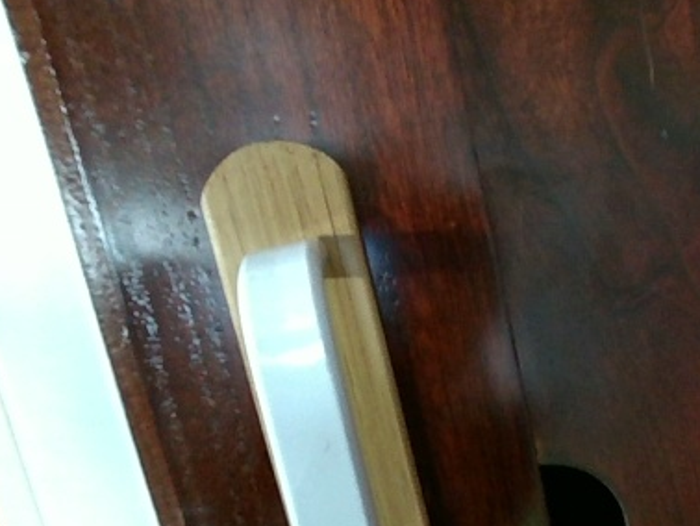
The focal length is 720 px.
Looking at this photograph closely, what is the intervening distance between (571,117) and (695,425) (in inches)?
3.25

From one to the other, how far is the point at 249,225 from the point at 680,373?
0.361 ft

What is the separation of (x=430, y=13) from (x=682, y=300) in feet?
0.30

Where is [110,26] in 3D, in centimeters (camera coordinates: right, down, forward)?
(-5.3, -5.3, 17.5)

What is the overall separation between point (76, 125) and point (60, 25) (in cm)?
2.2

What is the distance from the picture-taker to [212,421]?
18.0cm

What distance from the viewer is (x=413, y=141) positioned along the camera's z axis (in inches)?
6.64

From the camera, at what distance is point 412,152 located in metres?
0.17

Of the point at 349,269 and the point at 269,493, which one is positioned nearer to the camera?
the point at 349,269

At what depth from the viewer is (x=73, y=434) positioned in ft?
0.60

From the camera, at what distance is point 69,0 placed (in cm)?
17.5

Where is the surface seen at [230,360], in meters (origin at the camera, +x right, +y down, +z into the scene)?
(-0.029, 0.024, 0.179)

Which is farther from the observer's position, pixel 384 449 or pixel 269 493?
pixel 269 493

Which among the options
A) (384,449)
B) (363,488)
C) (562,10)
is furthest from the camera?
(562,10)

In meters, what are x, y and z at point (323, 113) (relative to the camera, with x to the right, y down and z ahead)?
(-0.006, -0.034, 0.172)

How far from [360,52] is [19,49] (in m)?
0.08

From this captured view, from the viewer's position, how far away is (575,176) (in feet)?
0.56

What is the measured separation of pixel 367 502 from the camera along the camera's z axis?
0.12 metres

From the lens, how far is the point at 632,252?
16.9 cm

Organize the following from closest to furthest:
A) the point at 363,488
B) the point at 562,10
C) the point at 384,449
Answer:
1. the point at 363,488
2. the point at 384,449
3. the point at 562,10

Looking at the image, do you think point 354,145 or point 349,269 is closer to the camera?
point 349,269

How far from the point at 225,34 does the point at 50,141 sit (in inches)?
1.88

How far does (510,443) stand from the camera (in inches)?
6.75
